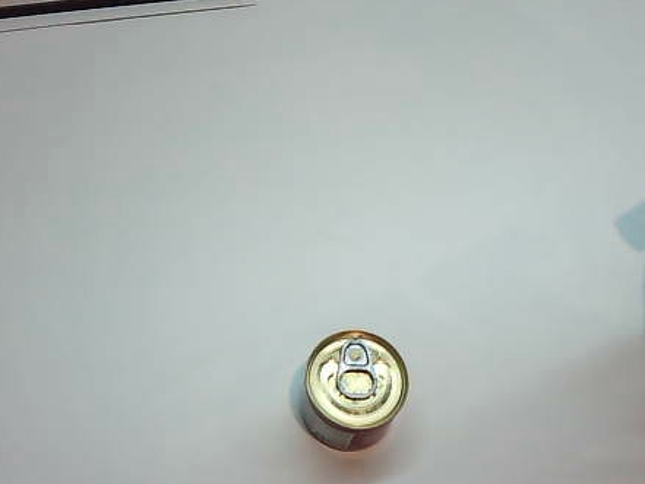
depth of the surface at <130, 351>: 37.8 centimetres
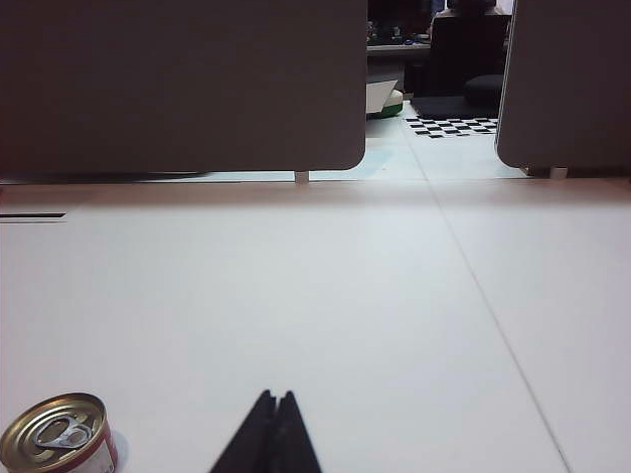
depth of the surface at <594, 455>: 27.6 centimetres
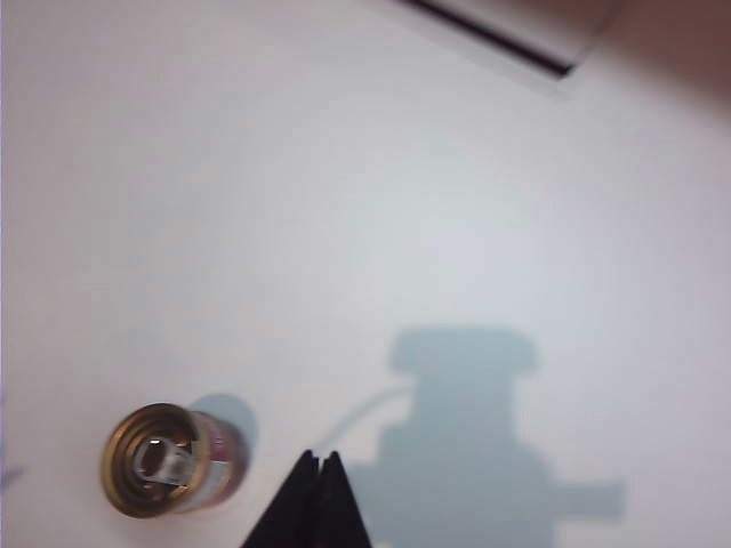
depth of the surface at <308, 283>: 34.9 centimetres
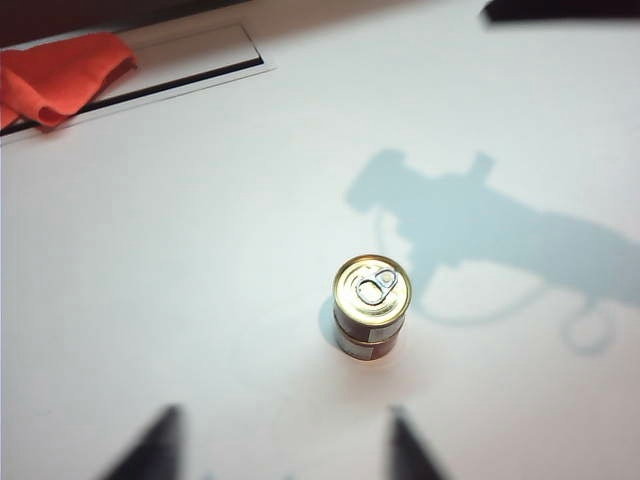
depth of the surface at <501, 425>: 33.4 centimetres
